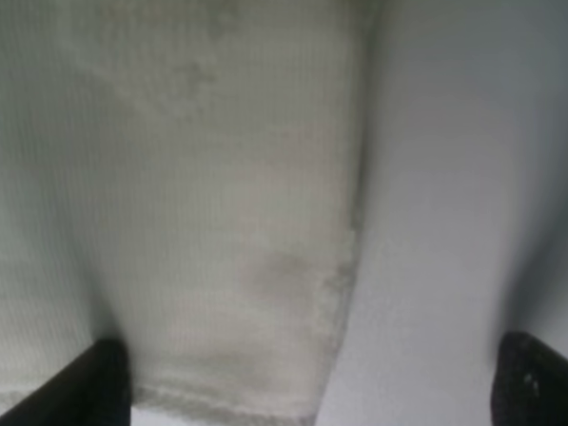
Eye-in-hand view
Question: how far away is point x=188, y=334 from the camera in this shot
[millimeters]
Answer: 125

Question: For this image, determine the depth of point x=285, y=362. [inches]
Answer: 5.0

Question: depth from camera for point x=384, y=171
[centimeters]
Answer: 10.8

